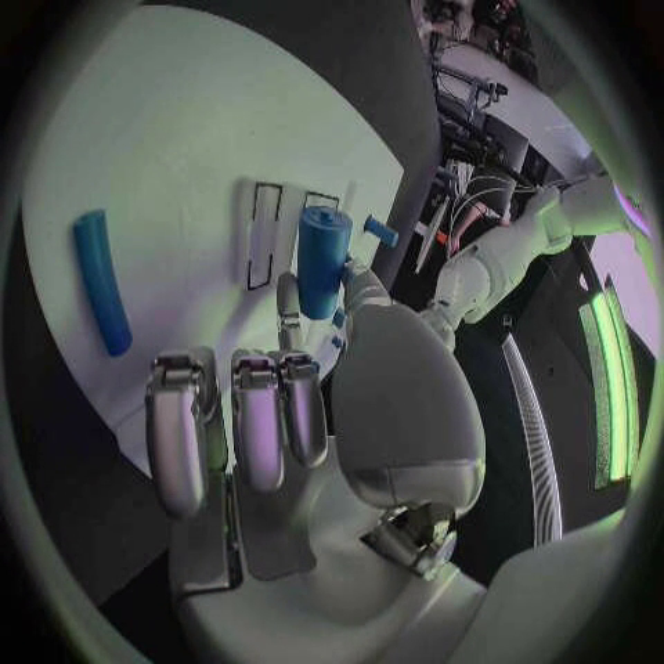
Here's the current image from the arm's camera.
**Quick one: how much further out is point 255,339 than point 273,230?**
I'd say 0.055 metres.

**Quick one: depth of point 235,287?**
0.121 metres, roughly.

**How far off is point 259,144 from whoever took this picture?**
The depth is 0.082 metres.

**From the camera, how far is point 170,292?**
Approximately 0.082 metres.

**For point 487,419 and point 246,242, whose distance to the camera is larger?**
It would be point 487,419.

